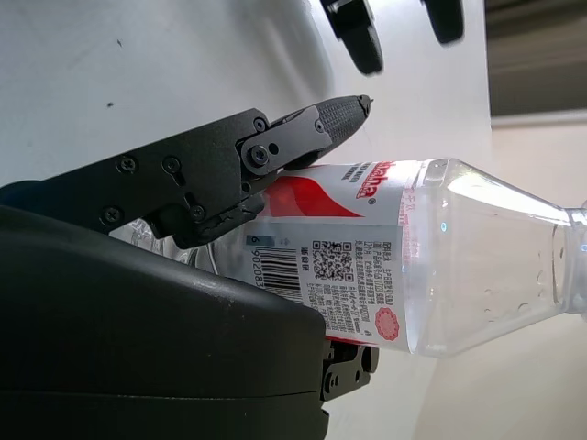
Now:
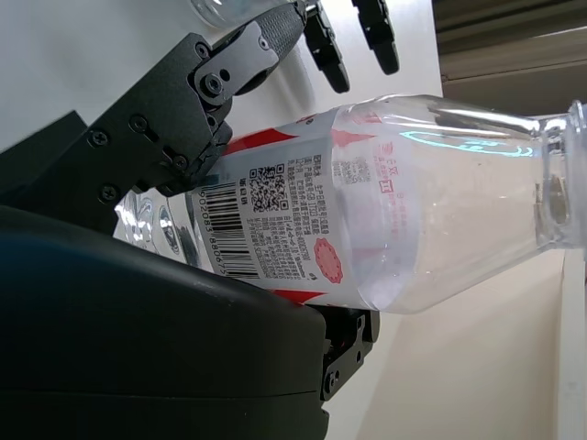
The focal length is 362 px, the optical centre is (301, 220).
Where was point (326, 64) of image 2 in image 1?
[348, 30]
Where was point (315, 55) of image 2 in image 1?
[331, 16]
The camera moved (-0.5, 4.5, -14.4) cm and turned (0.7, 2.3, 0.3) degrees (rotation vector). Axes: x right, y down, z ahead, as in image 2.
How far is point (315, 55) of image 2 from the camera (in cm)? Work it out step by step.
In image 1: (331, 16)
Lens distortion: small
Without the rotation = (331, 16) rotated by (-0.7, -2.3, -0.3) degrees = (315, 22)
Parallax in y = 22 - 55 = -33 px
Pixels from centre = 22 - 220 = -198 px
Depth = (focal length * move down - pixels from centre * move ahead) / parallax = (362 * 4.5 - (-198) * (-14.4)) / (-33) = (1629 - 2851.2) / (-33) = -1222.2 / (-33) = 37.0 cm
